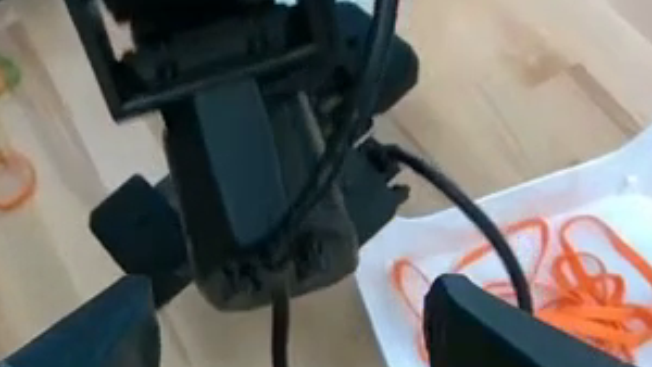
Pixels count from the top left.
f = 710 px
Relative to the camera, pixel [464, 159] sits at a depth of 18 inches.
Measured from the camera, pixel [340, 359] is 16 inches away.
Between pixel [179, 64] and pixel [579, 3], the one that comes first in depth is pixel [179, 64].
